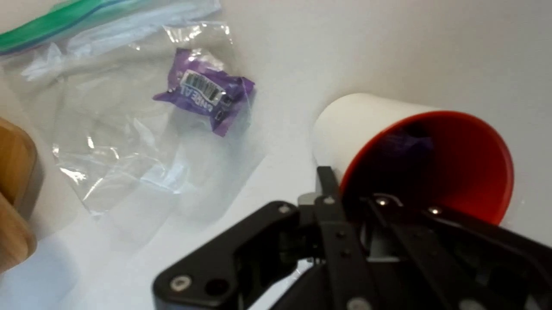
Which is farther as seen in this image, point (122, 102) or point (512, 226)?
point (512, 226)

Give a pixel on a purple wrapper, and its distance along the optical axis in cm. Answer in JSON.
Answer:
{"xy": [202, 91], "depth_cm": 23.2}

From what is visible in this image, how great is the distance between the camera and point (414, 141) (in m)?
0.217

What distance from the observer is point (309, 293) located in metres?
0.083

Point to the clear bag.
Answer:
(121, 116)

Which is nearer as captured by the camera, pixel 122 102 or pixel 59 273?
pixel 122 102

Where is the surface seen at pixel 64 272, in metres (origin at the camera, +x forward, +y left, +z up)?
(0.304, 0.205, -0.111)

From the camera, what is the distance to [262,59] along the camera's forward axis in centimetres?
23.8

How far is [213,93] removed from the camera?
233 millimetres

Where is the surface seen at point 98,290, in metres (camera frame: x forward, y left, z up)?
(0.307, 0.174, -0.131)

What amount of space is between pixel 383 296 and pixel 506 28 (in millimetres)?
237

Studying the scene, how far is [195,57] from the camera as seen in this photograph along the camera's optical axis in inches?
9.20

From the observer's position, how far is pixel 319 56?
236mm

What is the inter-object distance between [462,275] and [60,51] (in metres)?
0.279

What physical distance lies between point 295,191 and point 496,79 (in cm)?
17.6

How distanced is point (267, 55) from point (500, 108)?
0.184 meters

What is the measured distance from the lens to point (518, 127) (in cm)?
24.9

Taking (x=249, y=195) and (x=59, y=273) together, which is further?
(x=59, y=273)

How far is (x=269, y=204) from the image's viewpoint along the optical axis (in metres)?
0.125
